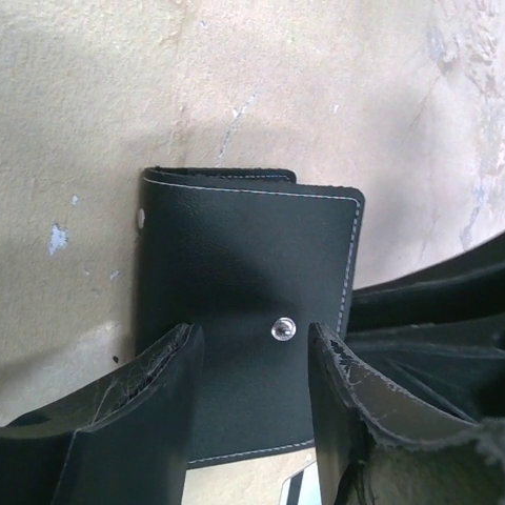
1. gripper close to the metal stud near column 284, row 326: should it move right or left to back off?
left
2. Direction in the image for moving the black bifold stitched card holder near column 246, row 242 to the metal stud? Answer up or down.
down
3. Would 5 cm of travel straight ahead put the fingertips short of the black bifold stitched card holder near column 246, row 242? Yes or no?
no
